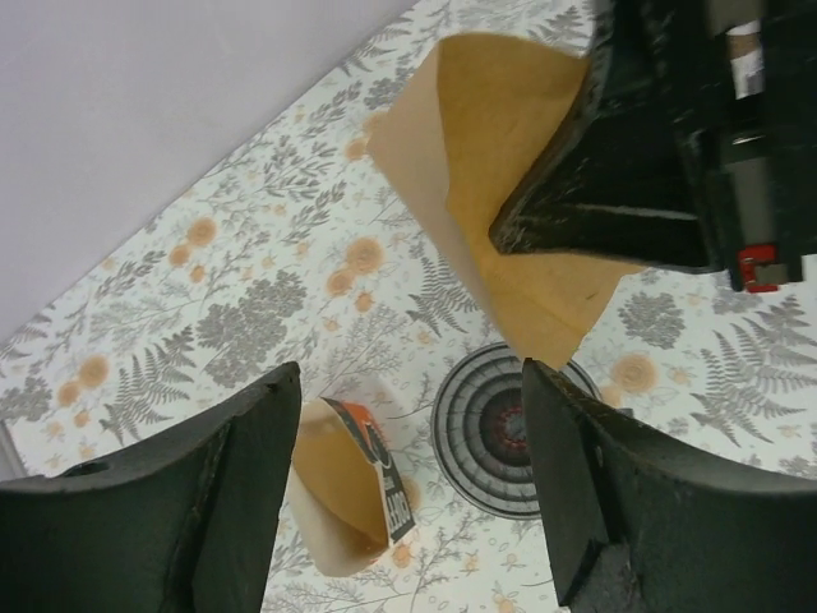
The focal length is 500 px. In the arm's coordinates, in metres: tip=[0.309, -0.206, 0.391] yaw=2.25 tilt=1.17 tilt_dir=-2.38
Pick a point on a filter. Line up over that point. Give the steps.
Filter: pixel (478, 422)
Spot straight below the gripper: (474, 422)
Gap right in the image ~ 0.002 m
Gap up in the image ~ 0.001 m
Image right, in the arm's axes = (cos(yaw), sin(yaw)) = (cos(2.25), sin(2.25)) = (-0.628, 0.778)
Image up, in the arm's axes = (-sin(yaw), cos(yaw)) = (-0.778, -0.628)
Move = gap right * image right + gap up * image up = 0.002 * (-0.628, 0.778) + 0.001 * (-0.778, -0.628) = (-0.002, 0.001) m
New position = tip + move = (0.309, -0.206) + (-0.002, 0.001) = (0.307, -0.205) m
Distance to move = sqrt((-0.002)**2 + 0.001**2) = 0.002 m
Lined up before the move (within 0.02 m)? 0.002 < 0.02, so yes
